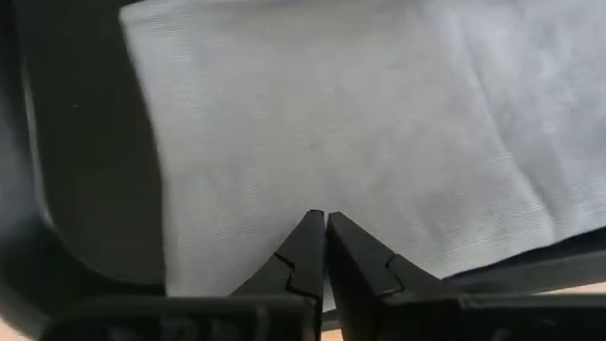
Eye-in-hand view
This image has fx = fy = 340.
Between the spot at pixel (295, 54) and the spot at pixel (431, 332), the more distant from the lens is the spot at pixel (295, 54).
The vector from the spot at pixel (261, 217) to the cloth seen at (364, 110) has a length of 0.056 meters.
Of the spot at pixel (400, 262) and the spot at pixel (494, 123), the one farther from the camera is the spot at pixel (494, 123).
